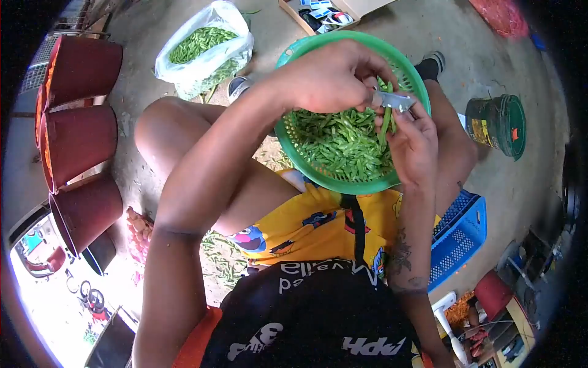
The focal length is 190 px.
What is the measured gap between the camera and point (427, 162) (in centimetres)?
19.4

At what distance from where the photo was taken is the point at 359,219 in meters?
0.371

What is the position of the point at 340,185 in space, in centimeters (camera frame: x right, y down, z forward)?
(9.0, -0.2, 33.8)

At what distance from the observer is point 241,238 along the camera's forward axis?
33.7 cm

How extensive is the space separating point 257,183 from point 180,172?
169 mm

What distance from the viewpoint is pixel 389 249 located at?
1.075 feet

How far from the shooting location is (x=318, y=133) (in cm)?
35.9

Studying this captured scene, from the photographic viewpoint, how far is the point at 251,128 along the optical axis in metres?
0.176

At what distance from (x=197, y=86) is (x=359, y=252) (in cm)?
75.0

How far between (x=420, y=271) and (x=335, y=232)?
0.620 ft

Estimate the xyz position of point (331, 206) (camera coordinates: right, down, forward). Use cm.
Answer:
(9.2, 4.6, 43.1)

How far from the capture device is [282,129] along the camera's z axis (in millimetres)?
316

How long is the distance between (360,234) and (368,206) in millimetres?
86

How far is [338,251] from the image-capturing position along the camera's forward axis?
320 mm

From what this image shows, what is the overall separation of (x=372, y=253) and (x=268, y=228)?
8.62 inches

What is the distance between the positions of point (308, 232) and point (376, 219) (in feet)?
0.522

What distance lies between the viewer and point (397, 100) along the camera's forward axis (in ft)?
0.607

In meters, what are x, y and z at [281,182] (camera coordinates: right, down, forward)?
(-0.022, -0.009, 0.403)
